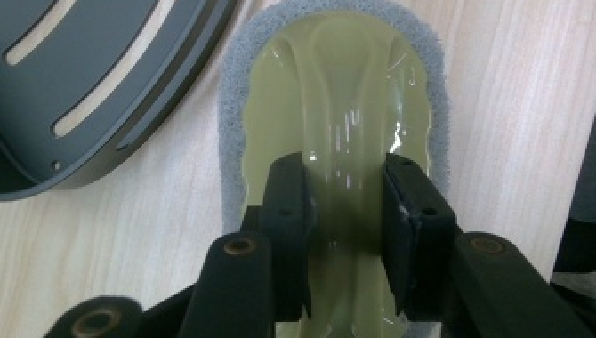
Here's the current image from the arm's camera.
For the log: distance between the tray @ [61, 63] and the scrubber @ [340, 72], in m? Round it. 0.16 meters
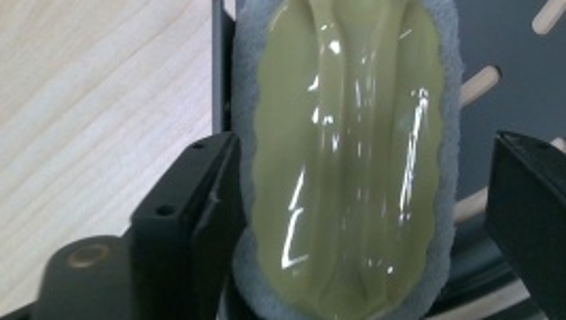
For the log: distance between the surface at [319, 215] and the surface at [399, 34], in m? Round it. 0.05 meters
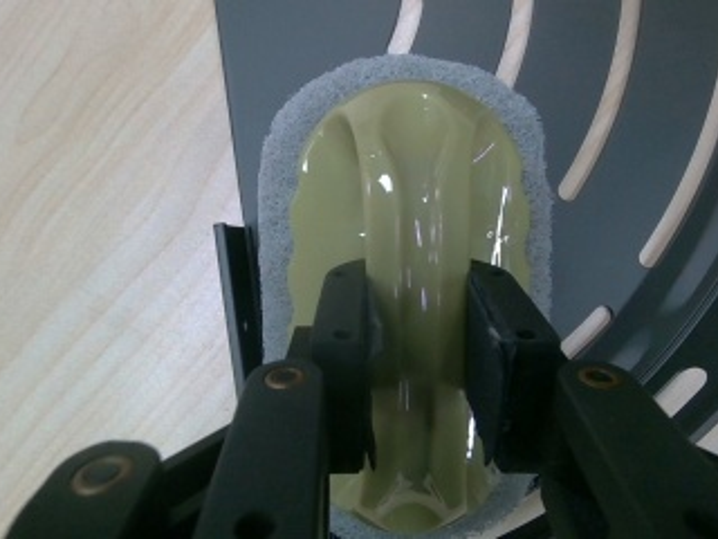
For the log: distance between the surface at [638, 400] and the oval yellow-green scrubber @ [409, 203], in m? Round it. 0.05 meters
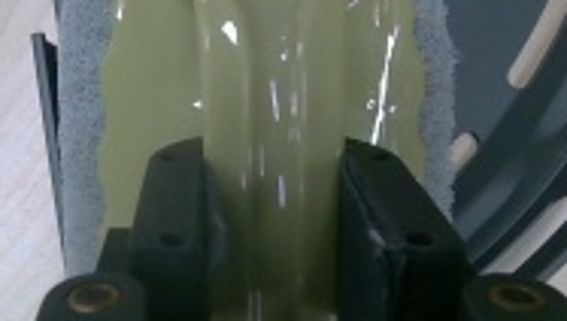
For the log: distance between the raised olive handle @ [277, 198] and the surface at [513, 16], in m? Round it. 0.16 meters
